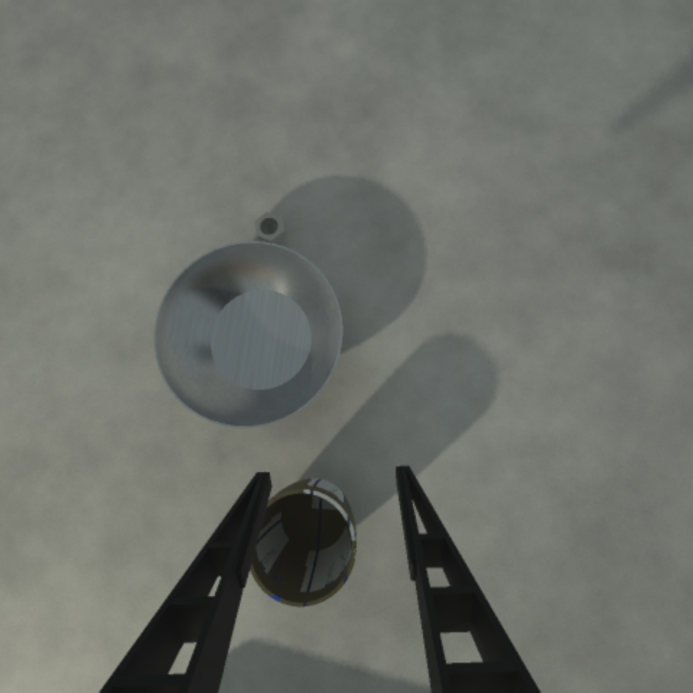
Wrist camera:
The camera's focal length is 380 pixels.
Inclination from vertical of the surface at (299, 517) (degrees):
90
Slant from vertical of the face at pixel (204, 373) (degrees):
43
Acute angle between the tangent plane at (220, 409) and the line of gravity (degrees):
35
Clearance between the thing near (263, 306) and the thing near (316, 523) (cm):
3
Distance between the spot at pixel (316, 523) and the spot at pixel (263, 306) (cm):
13
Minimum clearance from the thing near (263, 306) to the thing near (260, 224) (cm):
2
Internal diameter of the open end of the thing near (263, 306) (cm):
10
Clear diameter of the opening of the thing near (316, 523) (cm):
4
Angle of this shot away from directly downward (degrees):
8
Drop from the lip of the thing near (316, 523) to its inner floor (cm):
4
